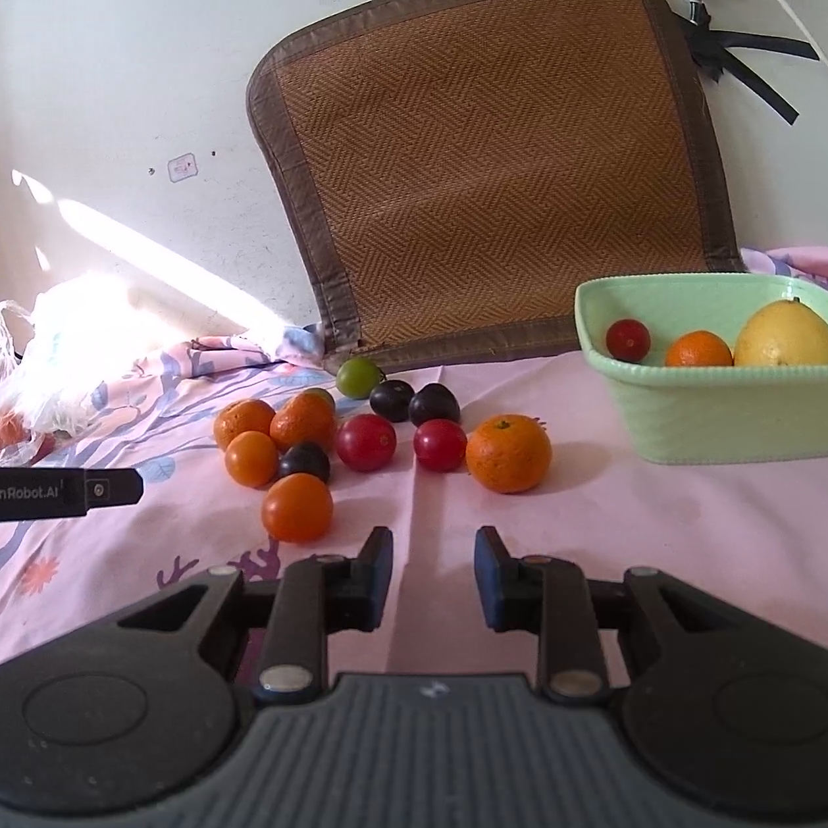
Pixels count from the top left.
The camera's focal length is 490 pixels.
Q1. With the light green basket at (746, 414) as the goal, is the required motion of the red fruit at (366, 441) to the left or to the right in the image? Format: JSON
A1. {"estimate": "right"}

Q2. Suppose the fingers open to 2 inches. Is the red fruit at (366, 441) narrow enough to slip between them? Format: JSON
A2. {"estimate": true}

